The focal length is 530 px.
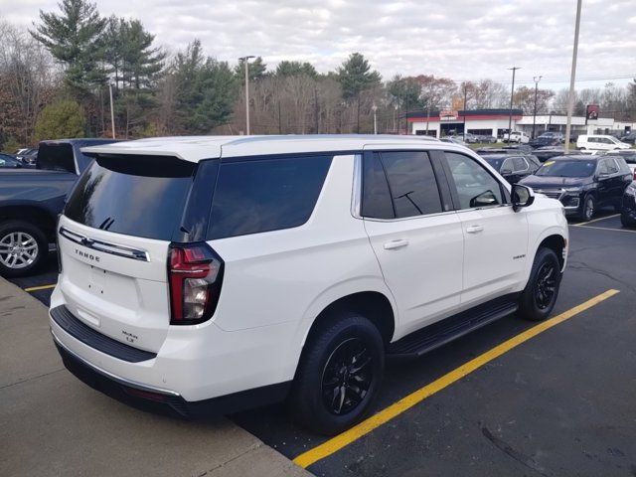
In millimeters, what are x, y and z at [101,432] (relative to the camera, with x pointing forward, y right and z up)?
(3375, -1375, -1236)

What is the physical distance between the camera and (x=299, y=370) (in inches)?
123

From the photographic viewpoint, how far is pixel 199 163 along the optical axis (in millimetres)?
2824

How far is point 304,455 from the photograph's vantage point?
3172mm

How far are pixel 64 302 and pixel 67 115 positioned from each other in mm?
48437

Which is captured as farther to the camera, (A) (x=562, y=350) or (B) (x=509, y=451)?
(A) (x=562, y=350)

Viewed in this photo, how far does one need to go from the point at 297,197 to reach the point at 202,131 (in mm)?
61809

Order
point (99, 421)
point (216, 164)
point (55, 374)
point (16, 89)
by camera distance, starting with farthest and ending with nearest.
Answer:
point (16, 89), point (55, 374), point (99, 421), point (216, 164)

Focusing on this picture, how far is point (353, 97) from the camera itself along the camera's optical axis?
78.4 m

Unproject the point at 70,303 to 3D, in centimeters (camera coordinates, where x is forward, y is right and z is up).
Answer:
(342, -160, -42)

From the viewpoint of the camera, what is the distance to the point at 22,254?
7.17 metres

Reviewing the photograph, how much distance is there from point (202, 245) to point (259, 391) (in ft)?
2.87

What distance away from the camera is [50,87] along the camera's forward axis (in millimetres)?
54188

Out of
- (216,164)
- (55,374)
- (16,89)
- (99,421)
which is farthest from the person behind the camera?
(16,89)

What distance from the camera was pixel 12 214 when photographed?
7.03 m

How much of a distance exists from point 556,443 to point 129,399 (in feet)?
8.49

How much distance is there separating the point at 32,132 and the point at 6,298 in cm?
5276

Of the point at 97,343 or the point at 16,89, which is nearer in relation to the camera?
the point at 97,343

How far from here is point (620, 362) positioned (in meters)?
4.55

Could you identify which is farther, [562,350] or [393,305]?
[562,350]

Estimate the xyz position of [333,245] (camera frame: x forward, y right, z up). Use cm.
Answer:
(318, 9, -4)

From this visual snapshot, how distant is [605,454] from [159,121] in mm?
61140

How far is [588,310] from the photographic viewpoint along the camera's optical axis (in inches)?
235
